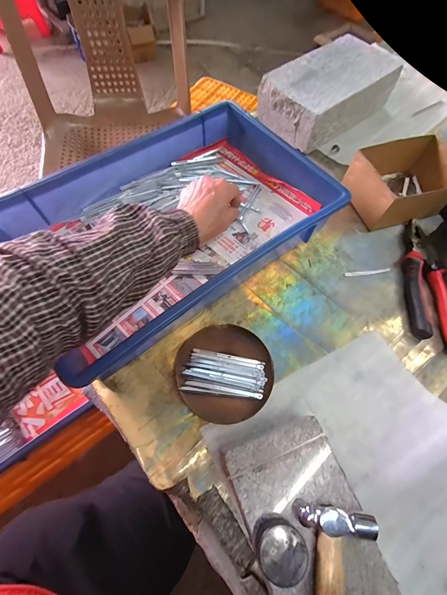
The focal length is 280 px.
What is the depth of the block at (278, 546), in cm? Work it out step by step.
Edge pixels: (272, 513), (291, 588)
Physical size ≈ 6.1 cm
Size in the image = sqrt((291 - 272)^2 + (588 - 513)^2) = 77 px
Distance = focal length * physical size / size in the image = 280 * 6.1 / 77 = 22.2 cm
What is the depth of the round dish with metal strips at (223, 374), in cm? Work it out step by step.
Edge pixels: (173, 374), (274, 374)
Physical size ≈ 12.4 cm
Size in the image = 274 - 173 = 101 px
Distance = focal length * physical size / size in the image = 280 * 12.4 / 101 = 34.4 cm
